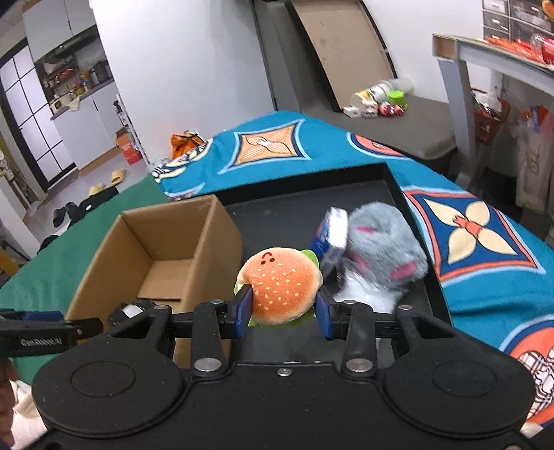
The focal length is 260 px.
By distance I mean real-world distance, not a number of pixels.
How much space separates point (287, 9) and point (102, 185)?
1.849 m

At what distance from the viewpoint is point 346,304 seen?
96mm

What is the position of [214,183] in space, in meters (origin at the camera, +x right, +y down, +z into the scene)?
(-0.139, -0.087, 0.493)

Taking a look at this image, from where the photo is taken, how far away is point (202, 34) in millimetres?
1151

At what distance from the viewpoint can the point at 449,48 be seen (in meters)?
0.251

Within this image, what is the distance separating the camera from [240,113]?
158.6 centimetres

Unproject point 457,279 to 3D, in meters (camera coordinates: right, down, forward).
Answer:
(0.200, 0.061, 0.248)

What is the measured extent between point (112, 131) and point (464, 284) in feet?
9.217

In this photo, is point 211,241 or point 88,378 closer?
point 88,378

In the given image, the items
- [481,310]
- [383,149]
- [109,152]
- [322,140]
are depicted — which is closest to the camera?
[481,310]

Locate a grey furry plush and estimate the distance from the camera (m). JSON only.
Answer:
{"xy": [384, 242], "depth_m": 0.229}

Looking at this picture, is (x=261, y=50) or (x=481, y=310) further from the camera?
(x=261, y=50)

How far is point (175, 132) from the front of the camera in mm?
1468

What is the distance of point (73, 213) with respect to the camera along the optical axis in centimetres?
146.9

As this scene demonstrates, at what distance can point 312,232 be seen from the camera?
34.0cm

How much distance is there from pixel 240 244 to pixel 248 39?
5.156 feet

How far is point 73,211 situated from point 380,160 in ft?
6.780

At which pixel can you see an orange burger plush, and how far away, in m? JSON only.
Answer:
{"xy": [282, 286], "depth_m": 0.128}

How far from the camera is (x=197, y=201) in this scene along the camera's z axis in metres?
0.281

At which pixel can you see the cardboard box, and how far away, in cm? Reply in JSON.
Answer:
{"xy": [215, 235], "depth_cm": 25.3}
